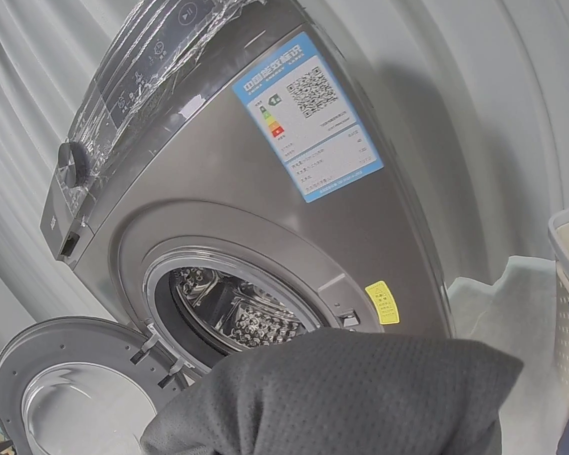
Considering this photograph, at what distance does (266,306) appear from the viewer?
0.717m

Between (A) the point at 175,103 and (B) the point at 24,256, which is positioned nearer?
(A) the point at 175,103

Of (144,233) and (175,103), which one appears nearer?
(175,103)

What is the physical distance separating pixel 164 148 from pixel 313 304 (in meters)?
0.221

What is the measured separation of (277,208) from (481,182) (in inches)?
25.42

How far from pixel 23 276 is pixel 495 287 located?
3.600 meters

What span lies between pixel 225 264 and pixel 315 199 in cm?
13.1

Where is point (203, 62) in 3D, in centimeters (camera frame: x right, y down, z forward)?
(-5.8, -13.0, 18.1)

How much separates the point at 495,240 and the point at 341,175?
28.59 inches

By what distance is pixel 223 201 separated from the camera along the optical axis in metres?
0.241

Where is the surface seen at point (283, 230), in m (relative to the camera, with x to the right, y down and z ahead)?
(-0.001, 0.003, 0.239)

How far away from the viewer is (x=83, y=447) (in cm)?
32.3

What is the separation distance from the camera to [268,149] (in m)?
0.204

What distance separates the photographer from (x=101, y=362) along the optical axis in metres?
0.369

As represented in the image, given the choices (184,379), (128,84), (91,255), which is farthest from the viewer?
(184,379)

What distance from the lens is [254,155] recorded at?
209 millimetres

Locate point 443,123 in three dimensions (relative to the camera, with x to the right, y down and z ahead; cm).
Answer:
(38.2, -26.0, 57.2)

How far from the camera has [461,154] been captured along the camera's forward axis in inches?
22.80

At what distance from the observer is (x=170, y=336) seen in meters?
0.420

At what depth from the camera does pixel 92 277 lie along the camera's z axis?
40.6cm

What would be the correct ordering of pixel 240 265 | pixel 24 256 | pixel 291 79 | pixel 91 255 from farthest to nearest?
pixel 24 256 > pixel 91 255 > pixel 240 265 > pixel 291 79

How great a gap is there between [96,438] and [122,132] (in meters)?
0.593

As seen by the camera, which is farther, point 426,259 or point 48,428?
point 48,428
